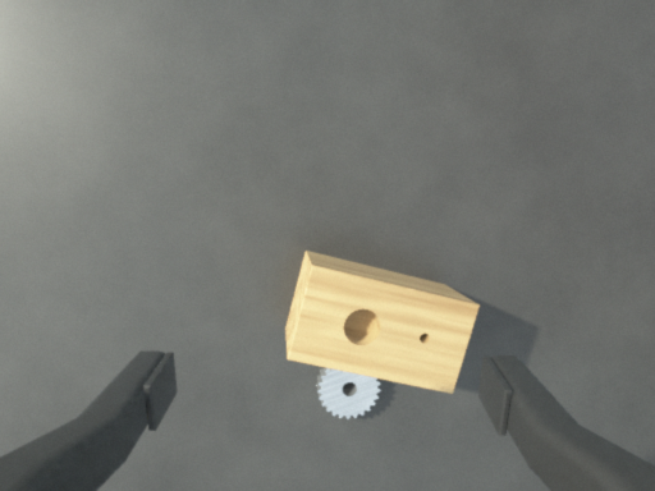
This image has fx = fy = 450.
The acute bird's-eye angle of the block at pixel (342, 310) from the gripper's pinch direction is 14°.
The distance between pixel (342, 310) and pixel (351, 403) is 7 cm.
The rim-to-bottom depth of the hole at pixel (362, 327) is 1 cm.
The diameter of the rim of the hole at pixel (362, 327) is 2 cm.
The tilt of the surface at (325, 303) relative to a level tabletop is 0°.
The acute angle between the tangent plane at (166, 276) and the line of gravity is 90°.
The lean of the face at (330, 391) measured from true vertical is 90°.
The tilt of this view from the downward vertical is 10°.
